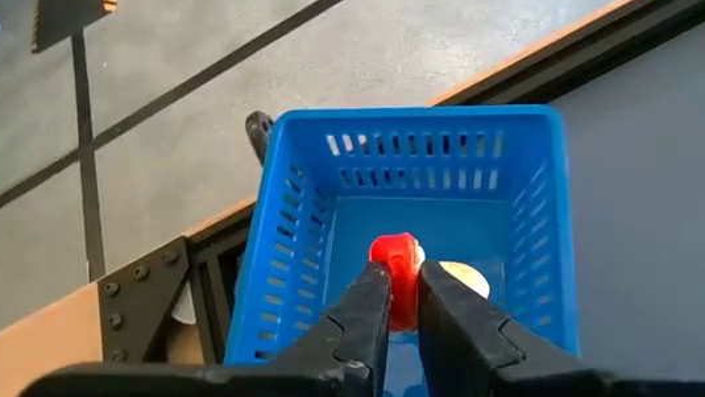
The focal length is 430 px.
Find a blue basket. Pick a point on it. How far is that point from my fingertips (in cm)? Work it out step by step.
Where the fingertips would meet: at (404, 283), depth: about 11.0 cm
Blue basket: at (447, 173), depth: about 19.5 cm
Forward = object depth - fingertip depth = 19.5 - 11.0 = 8.5 cm
Right of the fingertips: about 2.7 cm
Down from the fingertips: about -3.5 cm
Total distance = sqrt(forward^2 + right^2 + down^2) = sqrt(8.5^2 + 2.7^2 + (-3.5)^2) = 9.6 cm
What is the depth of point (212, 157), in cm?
147.4
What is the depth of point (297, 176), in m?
0.192
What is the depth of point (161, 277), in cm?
23.4
